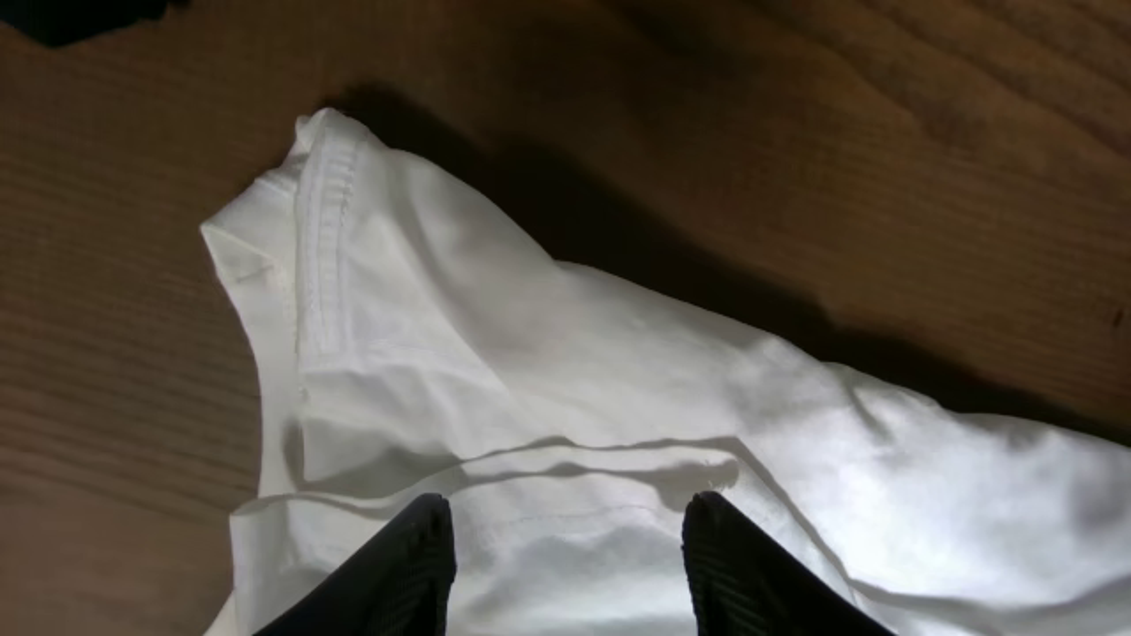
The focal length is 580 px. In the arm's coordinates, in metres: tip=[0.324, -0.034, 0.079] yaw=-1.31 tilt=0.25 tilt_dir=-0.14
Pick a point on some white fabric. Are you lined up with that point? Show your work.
White fabric: at (488, 378)
Spot straight below the gripper: (543, 380)
Offset right in the picture ≈ -0.016 m
Offset up in the picture ≈ -0.001 m
Picture right, in the arm's axes = (cos(yaw), sin(yaw)) = (cos(-1.31), sin(-1.31)) = (0.258, -0.966)
Picture up, in the arm's axes = (-sin(yaw), cos(yaw)) = (0.966, 0.258)
Move = offset right × picture right + offset up × picture up = -0.016 × (0.258, -0.966) + (-0.001) × (0.966, 0.258) = (-0.005, 0.015) m
Target = tip + move = (0.324, -0.034) + (-0.005, 0.015) = (0.319, -0.019) m
Distance to move = √((-0.005)² + 0.015²) = 0.016 m
Lined up (within 0.02 m)? 0.016 < 0.02, so yes
